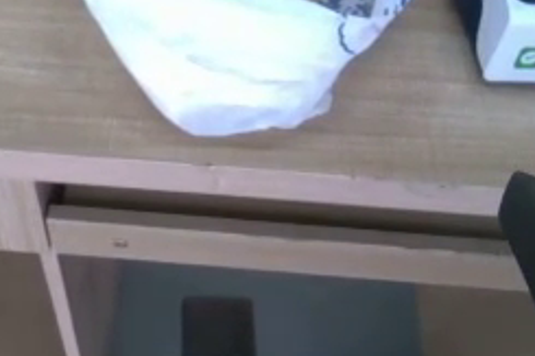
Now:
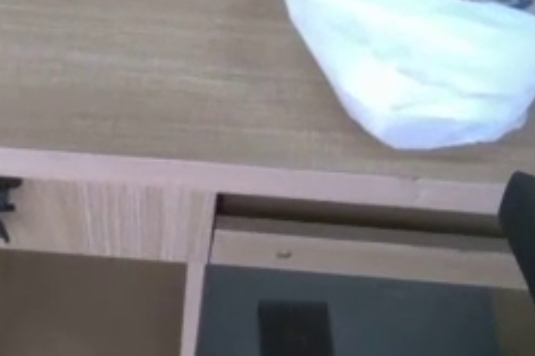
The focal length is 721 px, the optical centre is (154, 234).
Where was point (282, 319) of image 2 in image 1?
[206, 315]
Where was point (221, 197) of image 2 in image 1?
[48, 186]
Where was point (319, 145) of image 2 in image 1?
[121, 132]
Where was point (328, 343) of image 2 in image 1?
[251, 339]
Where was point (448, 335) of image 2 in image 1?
[370, 330]
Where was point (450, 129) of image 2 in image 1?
[244, 116]
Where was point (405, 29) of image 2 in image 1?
[186, 16]
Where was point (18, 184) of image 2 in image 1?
out of view
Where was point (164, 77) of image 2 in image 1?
out of view
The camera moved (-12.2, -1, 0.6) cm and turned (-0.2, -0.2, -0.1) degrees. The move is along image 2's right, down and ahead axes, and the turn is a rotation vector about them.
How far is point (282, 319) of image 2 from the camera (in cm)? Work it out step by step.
Match in image 1: (206, 315)
Lens distortion: small
Without the rotation = (206, 315) rotated by (0.2, 0.2, 0.1) degrees = (208, 313)
Disparity in x = 208 − 282 = -74 px
Pixels from centre = 208 − 154 = 54 px
Depth = (focal length × move right − pixels from centre × move ahead) ÷ disparity = (721 × (-12.2) − 54 × 0.6) ÷ (-74) = (-8796.2 − 32.4) ÷ (-74) = -8828.6 ÷ (-74) = 119.3 cm
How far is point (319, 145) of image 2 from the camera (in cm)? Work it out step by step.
Match in image 1: (121, 132)
Lens distortion: small
Without the rotation = (121, 132) rotated by (0.2, 0.2, 0.1) degrees = (124, 129)
Disparity in x = 124 − 319 = -195 px
Pixels from centre = 124 − 154 = -30 px
Depth = (focal length × move right − pixels from centre × move ahead) ÷ disparity = (721 × (-12.2) − (-30) × 0.6) ÷ (-195) = (-8796.2 − (-18)) ÷ (-195) = -8778.2 ÷ (-195) = 45.0 cm
